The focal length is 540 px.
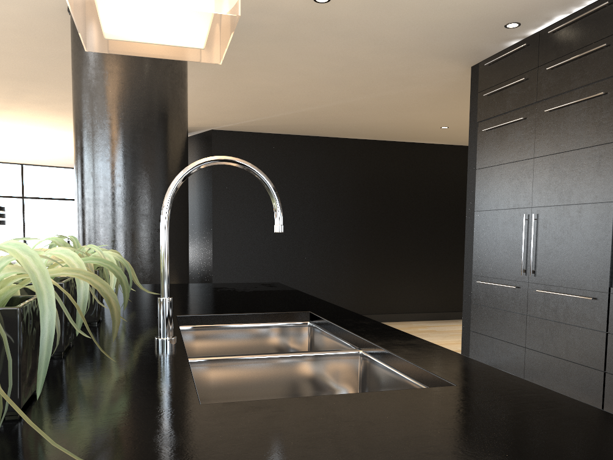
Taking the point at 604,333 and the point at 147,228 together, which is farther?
the point at 147,228

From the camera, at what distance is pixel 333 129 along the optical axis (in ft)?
24.2

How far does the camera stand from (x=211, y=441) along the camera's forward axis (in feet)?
2.04

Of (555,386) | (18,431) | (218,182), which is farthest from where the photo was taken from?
(218,182)

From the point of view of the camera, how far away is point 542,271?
3667 millimetres

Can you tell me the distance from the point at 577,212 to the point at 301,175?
4.82 m

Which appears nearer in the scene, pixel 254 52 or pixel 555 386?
pixel 555 386

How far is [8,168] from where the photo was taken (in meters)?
11.3

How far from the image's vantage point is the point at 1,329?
0.52 meters

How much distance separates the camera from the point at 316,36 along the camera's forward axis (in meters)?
4.01

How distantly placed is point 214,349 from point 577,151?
2.79 meters

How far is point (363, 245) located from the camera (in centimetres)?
808

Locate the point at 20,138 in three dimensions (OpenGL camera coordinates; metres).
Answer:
(-4.39, 1.39, -8.44)

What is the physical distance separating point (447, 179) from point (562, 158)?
4952 millimetres

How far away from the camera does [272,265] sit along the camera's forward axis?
770 cm

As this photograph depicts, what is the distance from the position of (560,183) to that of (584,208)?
0.90 feet

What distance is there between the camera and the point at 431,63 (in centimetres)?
459

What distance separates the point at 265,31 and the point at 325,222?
4.23 m

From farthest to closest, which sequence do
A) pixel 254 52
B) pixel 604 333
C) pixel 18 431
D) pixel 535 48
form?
pixel 254 52 → pixel 535 48 → pixel 604 333 → pixel 18 431

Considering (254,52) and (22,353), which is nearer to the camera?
(22,353)

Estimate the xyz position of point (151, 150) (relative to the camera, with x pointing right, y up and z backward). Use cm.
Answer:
(-102, 52, -363)

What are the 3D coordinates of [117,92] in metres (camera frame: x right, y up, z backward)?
(-1.19, 0.86, -3.49)

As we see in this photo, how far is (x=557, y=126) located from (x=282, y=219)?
2972mm
